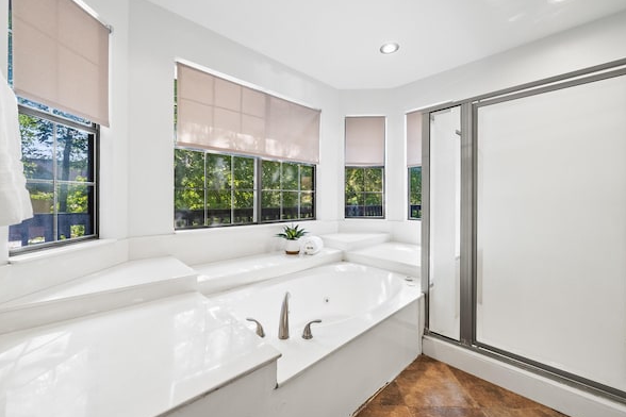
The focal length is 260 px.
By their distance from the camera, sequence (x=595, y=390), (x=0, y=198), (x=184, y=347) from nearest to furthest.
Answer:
(x=0, y=198)
(x=184, y=347)
(x=595, y=390)

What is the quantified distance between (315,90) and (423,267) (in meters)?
2.47

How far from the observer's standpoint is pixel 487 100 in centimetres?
181

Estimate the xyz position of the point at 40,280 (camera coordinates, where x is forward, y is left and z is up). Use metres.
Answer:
(1.33, 1.46, -0.38)

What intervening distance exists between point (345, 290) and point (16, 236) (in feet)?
7.96

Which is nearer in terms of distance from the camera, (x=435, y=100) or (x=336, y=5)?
(x=336, y=5)

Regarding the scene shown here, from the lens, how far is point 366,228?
3647 mm

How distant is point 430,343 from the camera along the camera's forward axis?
6.81 ft

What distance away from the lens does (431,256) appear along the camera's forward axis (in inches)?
83.7

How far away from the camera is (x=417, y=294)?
2113mm

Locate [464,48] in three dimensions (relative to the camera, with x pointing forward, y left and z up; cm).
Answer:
(259, -150, 159)

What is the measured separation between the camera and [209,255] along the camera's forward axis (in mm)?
2351

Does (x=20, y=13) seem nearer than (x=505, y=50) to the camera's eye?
Yes

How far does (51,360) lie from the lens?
934mm

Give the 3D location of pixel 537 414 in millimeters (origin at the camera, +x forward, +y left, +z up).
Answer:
(1564, -1307, -1205)

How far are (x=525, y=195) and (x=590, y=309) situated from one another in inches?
27.9

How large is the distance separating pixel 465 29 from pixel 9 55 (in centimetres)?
317

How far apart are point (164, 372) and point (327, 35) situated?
272cm

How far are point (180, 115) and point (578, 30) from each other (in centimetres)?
347

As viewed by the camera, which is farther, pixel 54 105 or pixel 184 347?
pixel 54 105

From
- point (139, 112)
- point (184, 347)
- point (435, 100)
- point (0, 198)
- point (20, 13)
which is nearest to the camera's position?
point (0, 198)

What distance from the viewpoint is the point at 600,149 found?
1477 millimetres

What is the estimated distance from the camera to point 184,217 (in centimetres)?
235
